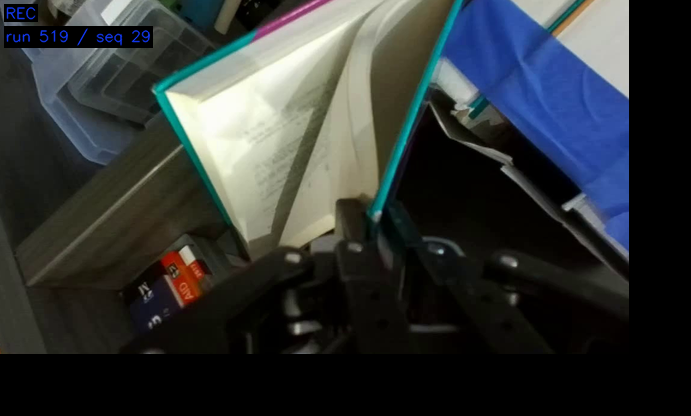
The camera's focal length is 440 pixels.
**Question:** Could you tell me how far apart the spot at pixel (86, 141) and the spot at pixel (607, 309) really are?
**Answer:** 0.379 m.

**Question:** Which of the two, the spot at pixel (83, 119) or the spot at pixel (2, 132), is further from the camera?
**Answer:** The spot at pixel (83, 119).

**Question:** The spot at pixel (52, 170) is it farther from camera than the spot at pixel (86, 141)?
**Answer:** No.

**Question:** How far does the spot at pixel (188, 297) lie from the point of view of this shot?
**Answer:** 0.275 m.

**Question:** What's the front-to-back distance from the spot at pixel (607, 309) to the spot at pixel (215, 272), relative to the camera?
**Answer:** 0.182 m.

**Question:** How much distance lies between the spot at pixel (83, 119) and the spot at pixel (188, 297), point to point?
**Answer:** 0.208 m.

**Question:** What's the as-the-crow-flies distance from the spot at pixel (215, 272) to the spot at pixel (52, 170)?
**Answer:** 0.148 m.

